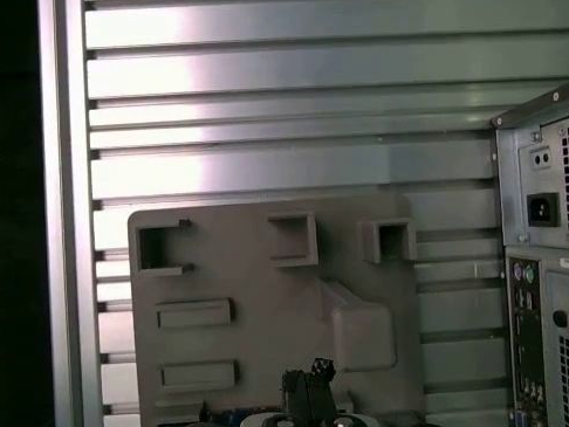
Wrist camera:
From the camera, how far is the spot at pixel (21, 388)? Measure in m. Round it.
1.16 meters
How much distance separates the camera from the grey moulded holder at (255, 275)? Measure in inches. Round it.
14 inches
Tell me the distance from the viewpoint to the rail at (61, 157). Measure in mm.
358 millimeters
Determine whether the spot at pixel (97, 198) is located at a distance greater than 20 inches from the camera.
nope
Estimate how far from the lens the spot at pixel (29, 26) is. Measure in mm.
1158 millimeters
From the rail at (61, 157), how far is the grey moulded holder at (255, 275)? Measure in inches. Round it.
7 inches
